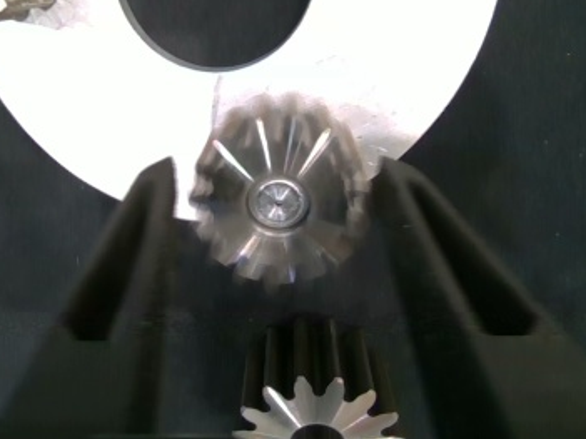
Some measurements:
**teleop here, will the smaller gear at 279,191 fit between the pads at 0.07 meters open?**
Yes

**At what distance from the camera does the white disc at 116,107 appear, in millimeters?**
Around 148 millimeters

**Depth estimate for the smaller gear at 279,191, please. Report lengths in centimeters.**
Around 11.6 centimeters

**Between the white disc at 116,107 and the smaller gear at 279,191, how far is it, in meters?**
Around 0.057 meters

